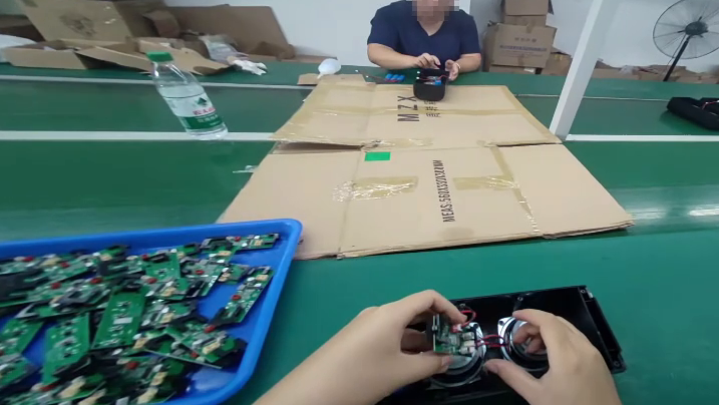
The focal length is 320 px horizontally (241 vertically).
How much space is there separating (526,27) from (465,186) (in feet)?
9.41

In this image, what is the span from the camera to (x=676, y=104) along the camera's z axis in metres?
0.77

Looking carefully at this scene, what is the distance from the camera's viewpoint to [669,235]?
1.389 feet

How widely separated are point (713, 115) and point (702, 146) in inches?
9.52

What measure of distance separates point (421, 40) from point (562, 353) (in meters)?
1.49

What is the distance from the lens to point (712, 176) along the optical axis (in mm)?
519

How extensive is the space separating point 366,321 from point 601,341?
0.23 metres

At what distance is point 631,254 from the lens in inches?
15.81

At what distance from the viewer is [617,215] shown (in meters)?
0.45

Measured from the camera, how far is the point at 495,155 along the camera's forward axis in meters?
0.64

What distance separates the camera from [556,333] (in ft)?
0.80

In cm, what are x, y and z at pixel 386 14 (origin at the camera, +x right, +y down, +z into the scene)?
(7.4, -99.4, 120.4)

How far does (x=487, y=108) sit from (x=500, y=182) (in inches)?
17.51

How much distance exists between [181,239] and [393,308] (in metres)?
0.41

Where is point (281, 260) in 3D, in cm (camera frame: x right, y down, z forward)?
(-8.3, 9.0, 49.7)

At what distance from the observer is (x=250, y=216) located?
61.6cm

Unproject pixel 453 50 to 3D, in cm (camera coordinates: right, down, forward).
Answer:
(36.7, -88.7, 126.2)

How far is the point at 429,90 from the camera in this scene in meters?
0.90
